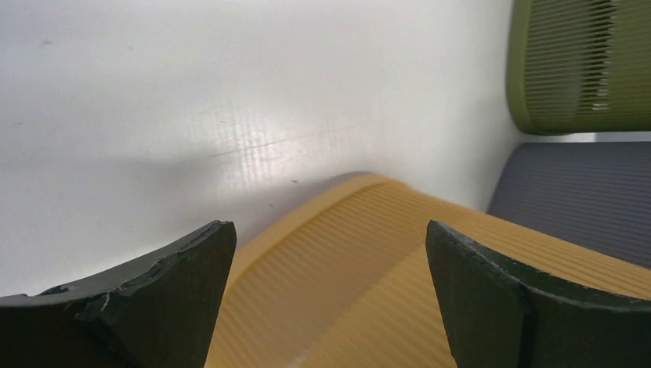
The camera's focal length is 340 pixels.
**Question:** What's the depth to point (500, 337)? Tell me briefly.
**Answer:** The picture puts point (500, 337) at a depth of 83 mm.

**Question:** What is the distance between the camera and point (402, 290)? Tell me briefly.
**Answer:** The scene depth at point (402, 290) is 179 mm.

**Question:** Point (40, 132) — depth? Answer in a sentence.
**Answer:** Seen from the camera, point (40, 132) lies at a depth of 191 mm.

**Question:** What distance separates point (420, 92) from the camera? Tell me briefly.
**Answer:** The distance from the camera to point (420, 92) is 340 mm.

